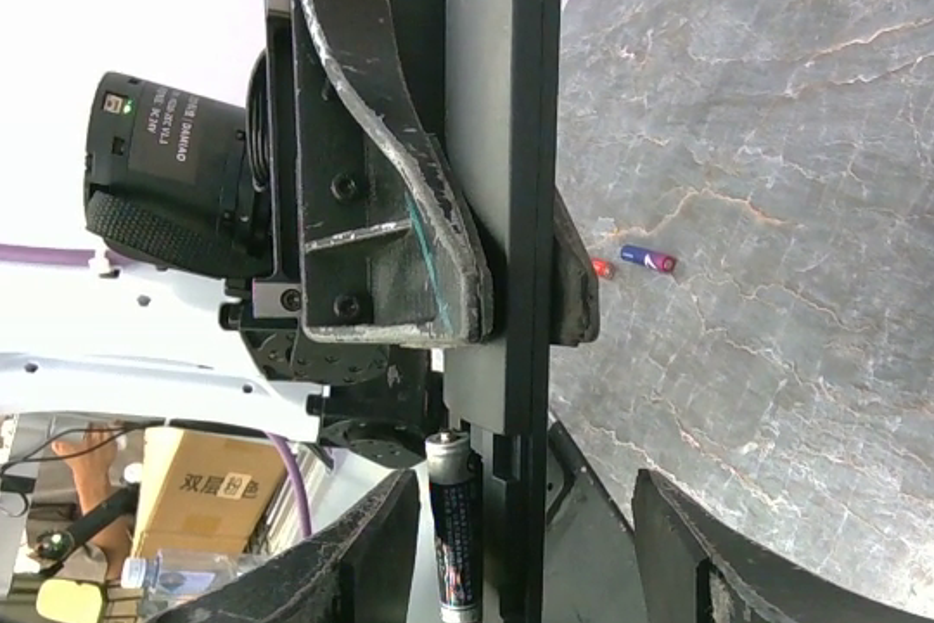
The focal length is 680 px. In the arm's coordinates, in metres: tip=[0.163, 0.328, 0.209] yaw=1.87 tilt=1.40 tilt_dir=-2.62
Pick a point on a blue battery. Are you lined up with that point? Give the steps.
Blue battery: at (652, 260)
Where the gripper would land if lowered vertically: (522, 483)
Error right in the picture ≈ -0.113 m, ignoring height (the point only appears right of the landing spot because of the viewpoint)
Error up in the picture ≈ 0.201 m
Picture right, in the arm's axes = (cos(yaw), sin(yaw)) = (cos(1.87), sin(1.87)) = (-0.295, 0.956)
Picture up, in the arm's axes = (-sin(yaw), cos(yaw)) = (-0.956, -0.295)
Move = error right · picture right + error up · picture up = -0.113 · (-0.295, 0.956) + 0.201 · (-0.956, -0.295) = (-0.159, -0.167) m
Goal = tip + move = (0.163, 0.328) + (-0.159, -0.167) = (0.004, 0.161) m
Length of the move = √((-0.159)² + (-0.167)²) = 0.231 m
Lined up (within 0.02 m)? 0.231 ≥ 0.02, so no
